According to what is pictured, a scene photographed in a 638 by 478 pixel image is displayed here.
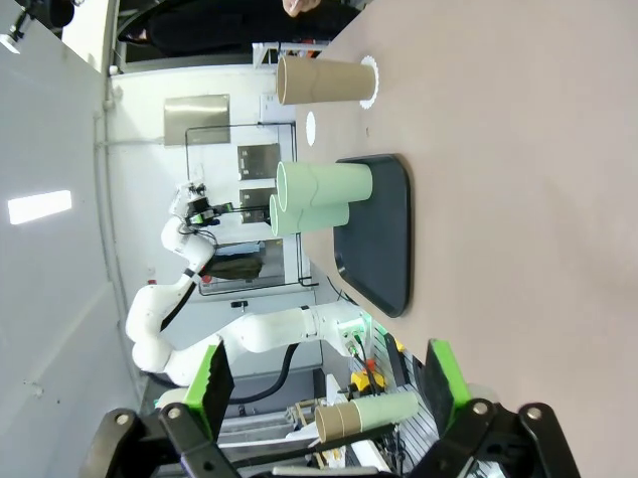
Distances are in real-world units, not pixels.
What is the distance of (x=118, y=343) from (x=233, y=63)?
3.601m

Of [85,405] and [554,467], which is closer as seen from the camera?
[554,467]

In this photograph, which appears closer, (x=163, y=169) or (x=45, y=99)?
(x=45, y=99)

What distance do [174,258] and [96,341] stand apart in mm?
1421

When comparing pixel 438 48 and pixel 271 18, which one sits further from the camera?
pixel 271 18

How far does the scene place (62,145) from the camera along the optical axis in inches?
104.16

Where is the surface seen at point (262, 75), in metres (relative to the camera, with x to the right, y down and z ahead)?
(-0.689, -1.985, 4.109)

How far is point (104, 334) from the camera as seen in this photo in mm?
3324

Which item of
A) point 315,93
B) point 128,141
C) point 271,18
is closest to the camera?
point 315,93

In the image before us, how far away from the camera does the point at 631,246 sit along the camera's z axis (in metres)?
0.197

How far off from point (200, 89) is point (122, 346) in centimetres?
320.7

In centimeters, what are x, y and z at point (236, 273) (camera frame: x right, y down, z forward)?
(-97.4, 40.3, 425.0)

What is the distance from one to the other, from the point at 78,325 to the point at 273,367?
2.563m

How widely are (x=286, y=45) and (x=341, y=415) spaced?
2992 mm

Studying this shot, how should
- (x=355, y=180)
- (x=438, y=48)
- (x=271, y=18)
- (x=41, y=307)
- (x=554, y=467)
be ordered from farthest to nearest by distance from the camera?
1. (x=41, y=307)
2. (x=271, y=18)
3. (x=355, y=180)
4. (x=438, y=48)
5. (x=554, y=467)

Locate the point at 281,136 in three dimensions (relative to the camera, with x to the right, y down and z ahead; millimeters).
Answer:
(-455, -1243, 4288)

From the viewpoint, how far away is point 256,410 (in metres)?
5.084

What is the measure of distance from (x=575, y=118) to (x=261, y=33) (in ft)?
7.541

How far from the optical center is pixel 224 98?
158.23 inches

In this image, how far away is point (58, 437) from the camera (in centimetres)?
198.4

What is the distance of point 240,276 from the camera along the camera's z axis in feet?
14.003

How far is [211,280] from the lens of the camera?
4.352 meters

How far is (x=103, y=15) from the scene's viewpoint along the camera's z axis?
3.059m
